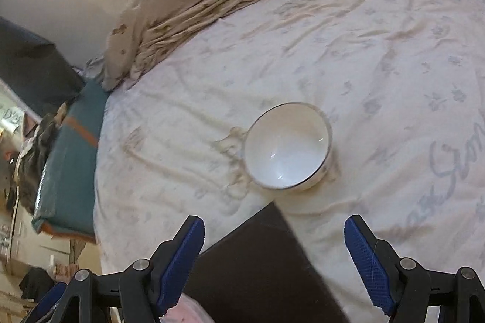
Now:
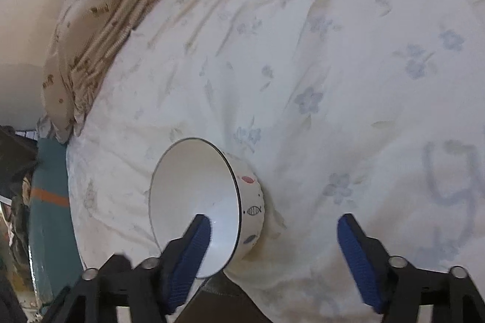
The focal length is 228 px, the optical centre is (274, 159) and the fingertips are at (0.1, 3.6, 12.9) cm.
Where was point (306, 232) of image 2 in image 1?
[355, 178]
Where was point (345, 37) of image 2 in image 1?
[399, 79]
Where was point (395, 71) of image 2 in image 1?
[423, 104]
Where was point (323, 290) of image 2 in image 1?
[362, 212]
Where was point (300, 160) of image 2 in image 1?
[360, 136]
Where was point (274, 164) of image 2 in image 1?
[344, 136]
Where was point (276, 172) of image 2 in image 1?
[344, 140]
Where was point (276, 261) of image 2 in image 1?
[329, 196]
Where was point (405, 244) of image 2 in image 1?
[414, 191]
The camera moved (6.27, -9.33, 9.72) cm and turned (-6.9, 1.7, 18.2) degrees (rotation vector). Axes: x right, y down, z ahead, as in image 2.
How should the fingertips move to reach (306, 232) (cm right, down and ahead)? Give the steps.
Match in image 1: (355, 178)
Lens distortion: small
Without the rotation = (355, 178) rotated by (6.9, -1.7, -18.2) degrees = (345, 126)
Disparity in y = 126 - 232 = -106 px
Pixels from centre = 126 - 159 = -33 px
Depth = (focal length × move down - pixels from centre × move ahead) / disparity = (228 × (-9.33) - (-33) × 9.72) / (-106) = (-2127.24 - (-320.76)) / (-106) = -1806.48 / (-106) = 17.0 cm
Right of the camera ≈ 2.6 cm
Down from the camera ≈ 5.7 cm
Offset = (right, down, depth) - fingertips = (2.6, 5.7, 17.0) - (0.1, 3.6, 12.9) = (2.5, 2.1, 4.1) cm
Between the fingers? no
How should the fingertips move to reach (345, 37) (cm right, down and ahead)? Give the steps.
Match in image 1: (399, 79)
Lens distortion: too large to triangulate
Estimated depth ≈ 16.7 cm
Right of the camera ≈ 6.0 cm
Down from the camera ≈ -10.4 cm
Offset = (right, down, depth) - fingertips = (6.0, -10.4, 16.7) - (0.1, 3.6, 12.9) = (5.9, -14.0, 3.8) cm
Between the fingers? no
